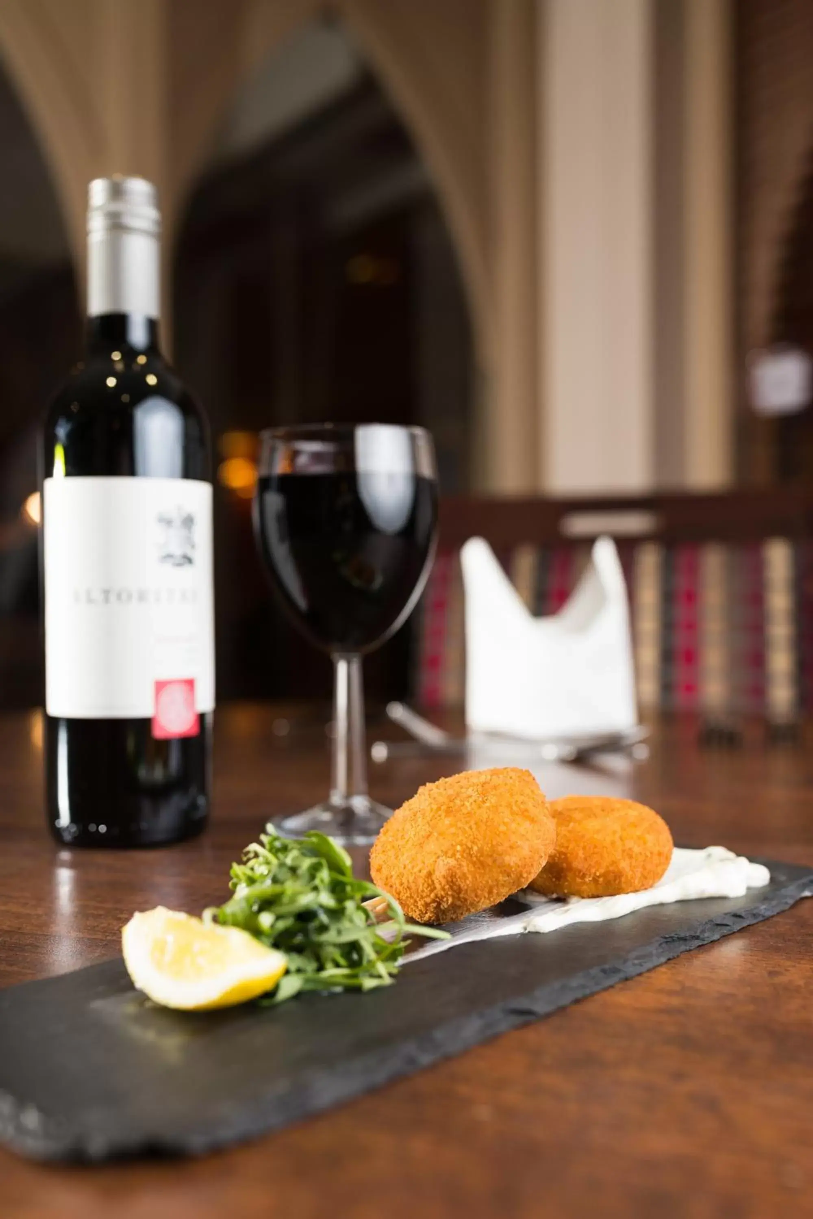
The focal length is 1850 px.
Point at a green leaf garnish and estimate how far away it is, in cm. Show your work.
Pixel: (316, 917)
Edges: (233, 863), (396, 970)
Apparent size = √((396 - 233)² + (970 - 863)²) = 195 px
Actual size ≈ 6.1 cm
Distance = focal length · actual size / apparent size = 1850 · 6.1 / 195 = 57.9 cm
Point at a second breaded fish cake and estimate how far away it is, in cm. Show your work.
Pixel: (464, 842)
Edges: (382, 886), (545, 801)
Apparent size = √((545 - 382)² + (886 - 801)²) = 184 px
Actual size ≈ 6.4 cm
Distance = focal length · actual size / apparent size = 1850 · 6.4 / 184 = 64.3 cm
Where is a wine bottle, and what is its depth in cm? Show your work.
Pixel: (124, 562)
Edges: (124, 182), (129, 845)
Apparent size = √((129 - 124)² + (845 - 182)²) = 663 px
Actual size ≈ 30.1 cm
Distance = focal length · actual size / apparent size = 1850 · 30.1 / 663 = 84.0 cm
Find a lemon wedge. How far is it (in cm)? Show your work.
Pixel: (196, 961)
Edges: (122, 946), (279, 978)
Apparent size = √((279 - 122)² + (978 - 946)²) = 160 px
Actual size ≈ 4.9 cm
Distance = focal length · actual size / apparent size = 1850 · 4.9 / 160 = 56.7 cm
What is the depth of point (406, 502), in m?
0.917
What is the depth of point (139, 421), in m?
0.837
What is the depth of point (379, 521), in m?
0.909
